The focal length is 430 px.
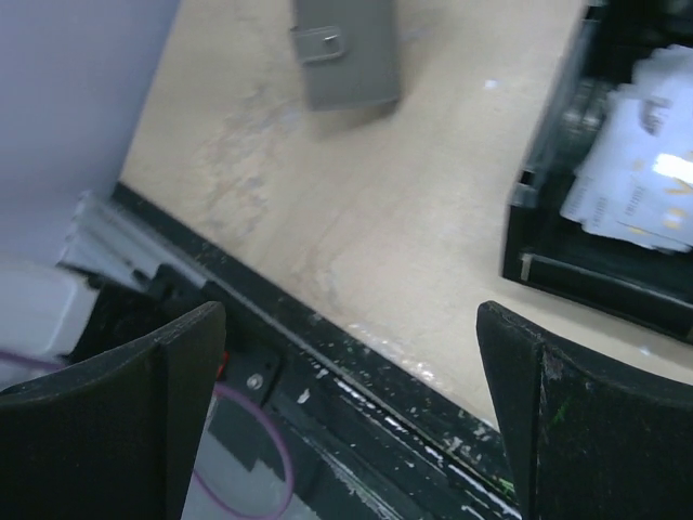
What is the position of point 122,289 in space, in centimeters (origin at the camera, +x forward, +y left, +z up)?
(32.2, 17.6, -1.8)

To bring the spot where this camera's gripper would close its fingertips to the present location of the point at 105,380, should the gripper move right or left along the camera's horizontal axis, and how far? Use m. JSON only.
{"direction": "left", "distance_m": 0.048}

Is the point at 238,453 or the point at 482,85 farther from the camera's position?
the point at 238,453

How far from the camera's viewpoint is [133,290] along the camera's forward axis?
0.33 m

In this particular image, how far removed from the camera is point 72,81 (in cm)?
48.8

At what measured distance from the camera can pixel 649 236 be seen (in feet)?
0.80

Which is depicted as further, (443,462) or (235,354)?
(235,354)

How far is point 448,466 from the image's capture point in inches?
12.33

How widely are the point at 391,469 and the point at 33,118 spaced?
20.95 inches

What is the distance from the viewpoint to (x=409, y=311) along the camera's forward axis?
1.111 feet

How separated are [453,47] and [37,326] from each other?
36.2 centimetres

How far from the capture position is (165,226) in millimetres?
498

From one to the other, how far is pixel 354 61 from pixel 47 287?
0.883 ft

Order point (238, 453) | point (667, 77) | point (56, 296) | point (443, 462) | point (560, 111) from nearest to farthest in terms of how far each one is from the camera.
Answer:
point (560, 111) < point (667, 77) < point (56, 296) < point (443, 462) < point (238, 453)

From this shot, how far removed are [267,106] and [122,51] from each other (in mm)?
235

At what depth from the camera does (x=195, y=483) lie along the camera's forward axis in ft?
1.42

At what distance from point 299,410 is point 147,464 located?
29.7 centimetres

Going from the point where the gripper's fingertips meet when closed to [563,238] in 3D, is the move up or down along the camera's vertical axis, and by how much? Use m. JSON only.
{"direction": "up", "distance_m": 0.033}

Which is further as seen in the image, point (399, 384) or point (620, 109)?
point (399, 384)

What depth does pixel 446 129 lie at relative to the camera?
33.3cm

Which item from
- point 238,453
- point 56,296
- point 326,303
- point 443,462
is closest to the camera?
point 56,296

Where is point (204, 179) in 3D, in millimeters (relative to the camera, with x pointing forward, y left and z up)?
(467, 165, 95)

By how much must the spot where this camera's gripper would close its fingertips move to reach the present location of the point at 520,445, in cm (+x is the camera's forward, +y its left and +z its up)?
(-3.6, -4.6, -3.3)

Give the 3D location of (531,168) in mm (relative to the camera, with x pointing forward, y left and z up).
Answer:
(225, -95, 52)

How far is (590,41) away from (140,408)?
0.843 feet

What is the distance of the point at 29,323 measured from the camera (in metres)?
0.27

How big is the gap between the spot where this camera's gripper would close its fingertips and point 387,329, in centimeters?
20.3
